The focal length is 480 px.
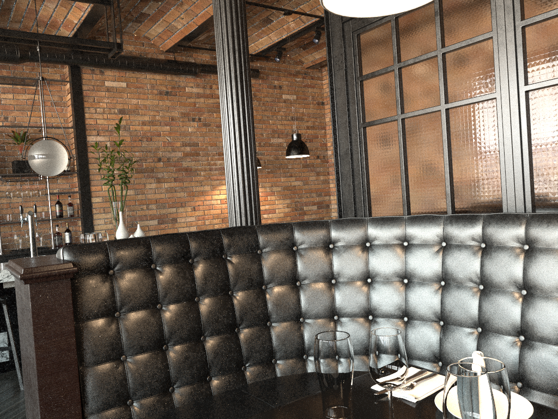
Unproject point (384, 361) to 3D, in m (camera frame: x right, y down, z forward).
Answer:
(0.24, 0.35, 1.11)

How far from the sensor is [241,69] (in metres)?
2.88

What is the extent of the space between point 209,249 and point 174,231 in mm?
4761

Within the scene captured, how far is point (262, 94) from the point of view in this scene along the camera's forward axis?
305 inches

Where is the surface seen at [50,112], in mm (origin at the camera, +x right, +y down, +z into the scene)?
(-3004, -1278, 6351)

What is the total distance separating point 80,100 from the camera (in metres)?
6.16

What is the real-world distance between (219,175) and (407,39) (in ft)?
15.7

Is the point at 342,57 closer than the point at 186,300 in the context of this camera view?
No

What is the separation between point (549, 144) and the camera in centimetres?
222

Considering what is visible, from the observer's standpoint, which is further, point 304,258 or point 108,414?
point 304,258

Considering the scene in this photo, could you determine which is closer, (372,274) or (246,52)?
(372,274)

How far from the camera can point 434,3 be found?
2666 mm

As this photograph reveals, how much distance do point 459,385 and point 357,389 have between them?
61cm

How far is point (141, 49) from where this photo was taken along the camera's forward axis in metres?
6.64

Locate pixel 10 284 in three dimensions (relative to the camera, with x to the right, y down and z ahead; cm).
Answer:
(-231, 65, 417)

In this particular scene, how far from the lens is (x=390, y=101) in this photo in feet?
9.75

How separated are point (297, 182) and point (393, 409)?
6.92 m

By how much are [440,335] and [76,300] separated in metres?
1.53

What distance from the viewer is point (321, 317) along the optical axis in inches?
92.2

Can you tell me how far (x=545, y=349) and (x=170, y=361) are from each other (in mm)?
1460

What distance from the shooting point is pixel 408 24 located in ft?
9.25

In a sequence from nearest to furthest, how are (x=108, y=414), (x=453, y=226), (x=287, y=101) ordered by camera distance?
(x=108, y=414)
(x=453, y=226)
(x=287, y=101)

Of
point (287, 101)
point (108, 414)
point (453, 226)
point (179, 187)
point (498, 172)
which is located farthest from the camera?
point (287, 101)
